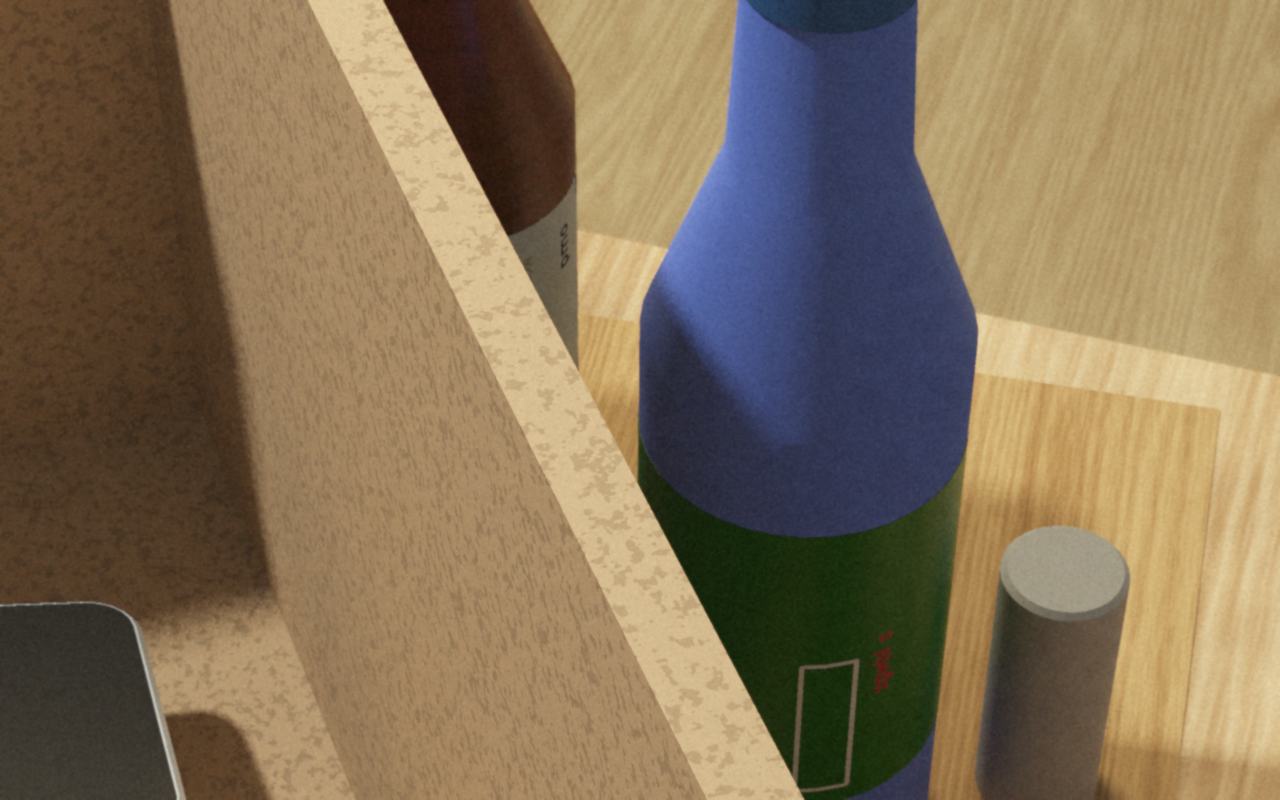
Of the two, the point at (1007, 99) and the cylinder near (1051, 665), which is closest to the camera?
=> The cylinder near (1051, 665) is closer to the camera.
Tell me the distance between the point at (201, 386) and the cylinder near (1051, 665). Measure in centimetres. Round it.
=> 22 centimetres or so.
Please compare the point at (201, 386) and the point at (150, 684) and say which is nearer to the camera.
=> It's the point at (150, 684).
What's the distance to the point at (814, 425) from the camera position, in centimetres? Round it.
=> Close to 54 centimetres.
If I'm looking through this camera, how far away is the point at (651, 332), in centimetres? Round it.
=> That's 55 centimetres.
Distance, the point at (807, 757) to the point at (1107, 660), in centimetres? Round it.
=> Straight line: 7 centimetres.
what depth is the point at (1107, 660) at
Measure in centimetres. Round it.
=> Close to 62 centimetres.
